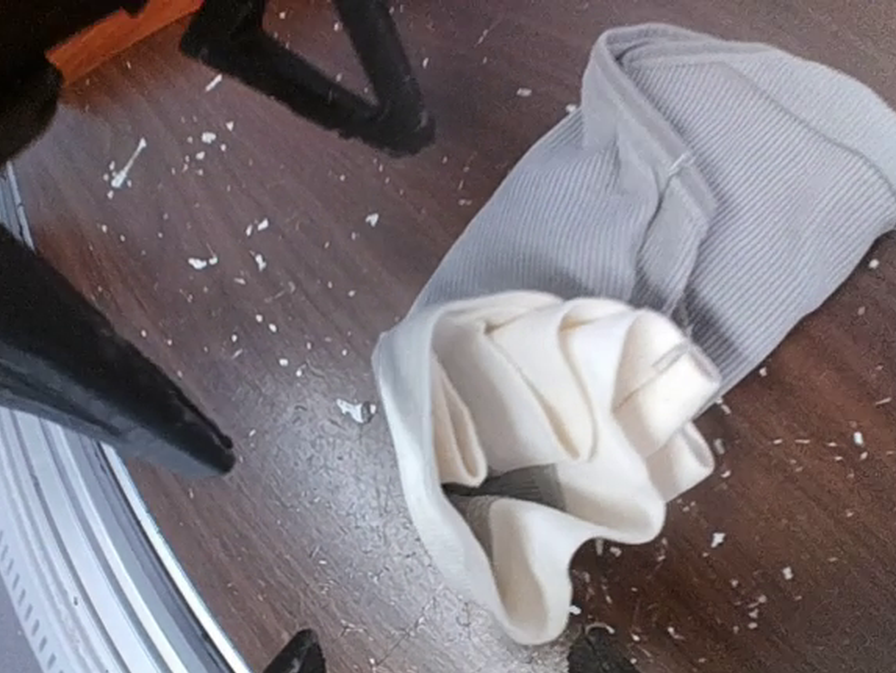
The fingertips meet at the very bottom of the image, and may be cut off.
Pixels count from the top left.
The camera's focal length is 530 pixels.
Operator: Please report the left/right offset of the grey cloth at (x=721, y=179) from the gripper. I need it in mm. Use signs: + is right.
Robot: 81
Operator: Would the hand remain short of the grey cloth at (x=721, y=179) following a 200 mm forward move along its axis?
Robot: nope
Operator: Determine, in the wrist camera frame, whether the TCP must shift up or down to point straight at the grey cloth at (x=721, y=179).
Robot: up
